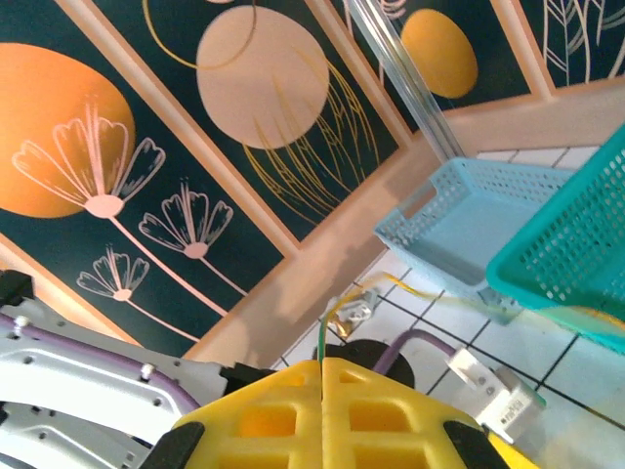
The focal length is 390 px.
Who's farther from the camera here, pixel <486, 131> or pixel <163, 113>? pixel <486, 131>
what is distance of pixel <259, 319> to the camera 78.8 centimeters
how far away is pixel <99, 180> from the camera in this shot 64.0 centimeters
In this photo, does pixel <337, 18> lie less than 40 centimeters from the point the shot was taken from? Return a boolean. false
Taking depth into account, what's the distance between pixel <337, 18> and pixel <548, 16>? 37.5 centimeters
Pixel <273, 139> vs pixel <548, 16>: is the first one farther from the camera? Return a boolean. true
